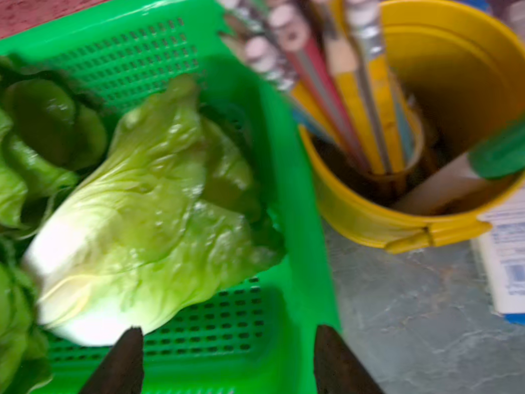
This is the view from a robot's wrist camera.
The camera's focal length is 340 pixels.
Give the along-axis distance from the fingertip plane to the leafy green chinese cabbages.

about 8.4 centimetres

Side offset from my fingertips to the leafy green chinese cabbages?

left: 4.3 centimetres

